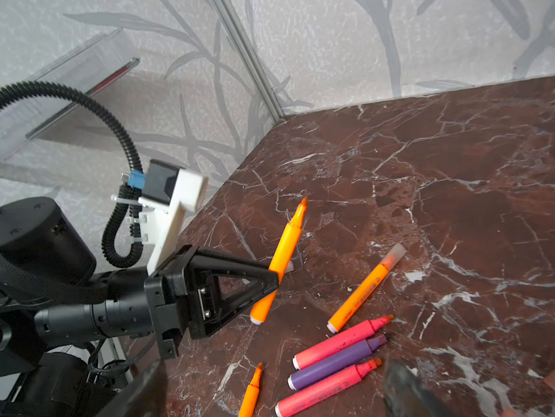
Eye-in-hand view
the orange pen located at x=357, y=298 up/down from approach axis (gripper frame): Down by 12.2 cm
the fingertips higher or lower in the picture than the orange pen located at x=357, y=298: Lower
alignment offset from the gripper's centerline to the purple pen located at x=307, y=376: Right by 4.2 cm, down by 17.6 cm
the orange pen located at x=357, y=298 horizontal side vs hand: Right
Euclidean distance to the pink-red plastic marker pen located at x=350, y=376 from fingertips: 20.5 cm
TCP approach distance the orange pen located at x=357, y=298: 17.3 cm
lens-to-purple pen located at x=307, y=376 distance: 27.9 cm
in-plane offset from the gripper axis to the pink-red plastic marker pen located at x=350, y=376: Right by 8.2 cm, down by 15.7 cm
